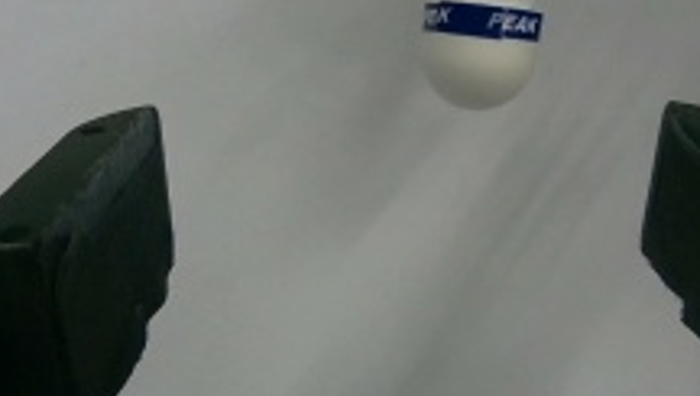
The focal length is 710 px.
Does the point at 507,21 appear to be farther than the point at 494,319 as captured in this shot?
No

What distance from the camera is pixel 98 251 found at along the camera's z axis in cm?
7.9

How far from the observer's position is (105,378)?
81 millimetres

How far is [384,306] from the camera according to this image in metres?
0.183

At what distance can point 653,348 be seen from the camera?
0.186 metres

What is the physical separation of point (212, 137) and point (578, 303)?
113 mm

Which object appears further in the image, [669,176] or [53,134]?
[53,134]

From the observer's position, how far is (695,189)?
0.088 meters

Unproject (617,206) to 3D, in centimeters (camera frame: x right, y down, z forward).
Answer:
(8.0, 0.2, 20.9)

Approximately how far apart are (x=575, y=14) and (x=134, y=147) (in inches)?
8.10

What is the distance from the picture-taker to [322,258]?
0.189 metres

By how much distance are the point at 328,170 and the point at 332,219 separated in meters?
0.016

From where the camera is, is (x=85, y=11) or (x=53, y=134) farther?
(x=85, y=11)

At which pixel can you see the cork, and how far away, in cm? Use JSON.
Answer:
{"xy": [478, 69], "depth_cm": 14.1}

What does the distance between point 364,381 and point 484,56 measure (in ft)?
0.272

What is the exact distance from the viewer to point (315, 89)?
0.724ft

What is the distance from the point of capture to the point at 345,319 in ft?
0.592

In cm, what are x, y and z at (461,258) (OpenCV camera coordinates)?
(3.1, 1.6, 19.4)
